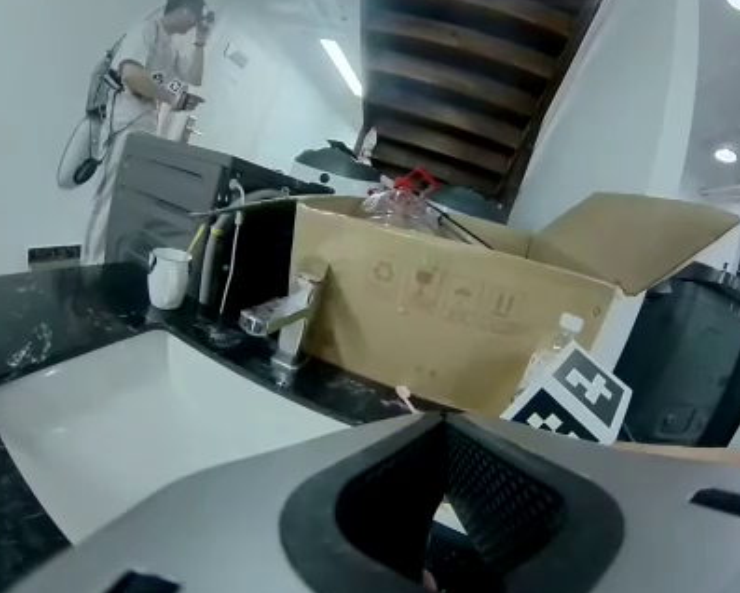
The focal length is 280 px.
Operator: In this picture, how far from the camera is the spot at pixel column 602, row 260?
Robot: 40.6 cm.
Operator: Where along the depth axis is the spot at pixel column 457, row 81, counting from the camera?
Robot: 150.4 cm.
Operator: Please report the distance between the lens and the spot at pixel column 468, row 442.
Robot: 8.2 cm.
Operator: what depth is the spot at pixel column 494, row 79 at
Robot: 141.3 cm.
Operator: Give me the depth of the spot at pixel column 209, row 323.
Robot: 51.3 cm.
